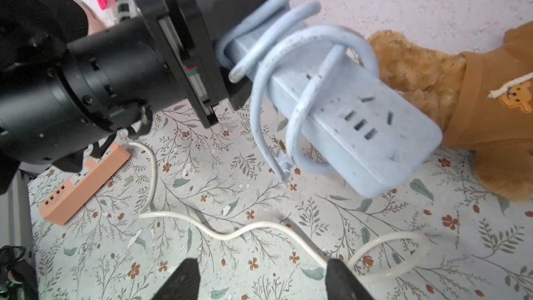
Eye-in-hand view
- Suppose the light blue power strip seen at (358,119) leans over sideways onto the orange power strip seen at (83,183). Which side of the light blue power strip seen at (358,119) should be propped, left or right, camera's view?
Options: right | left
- left
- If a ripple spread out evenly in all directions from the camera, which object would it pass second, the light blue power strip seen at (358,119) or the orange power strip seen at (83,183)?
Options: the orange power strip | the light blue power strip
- the orange power strip
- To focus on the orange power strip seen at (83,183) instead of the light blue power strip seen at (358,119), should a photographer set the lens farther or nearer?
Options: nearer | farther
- farther
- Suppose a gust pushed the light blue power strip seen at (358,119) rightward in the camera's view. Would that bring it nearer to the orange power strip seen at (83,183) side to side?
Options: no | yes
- no
